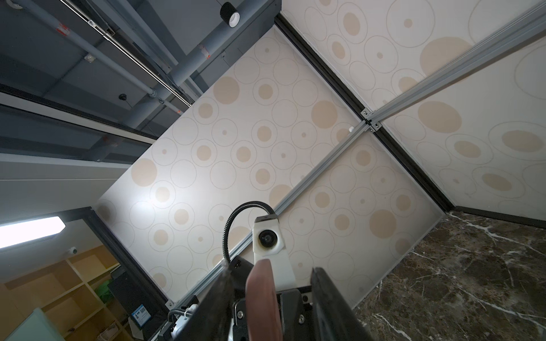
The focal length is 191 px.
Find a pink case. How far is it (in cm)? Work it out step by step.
Pixel: (261, 295)
Edges: (246, 303), (277, 299)
Size in the image = √((277 − 246)² + (303 − 299)²) = 31 px
True size ≈ 1.5 cm
Depth = focal length × true size ÷ size in the image = 191 × 1.5 ÷ 31 = 9.2 cm
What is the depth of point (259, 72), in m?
0.77
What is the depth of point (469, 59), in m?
0.35
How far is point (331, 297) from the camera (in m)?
0.07
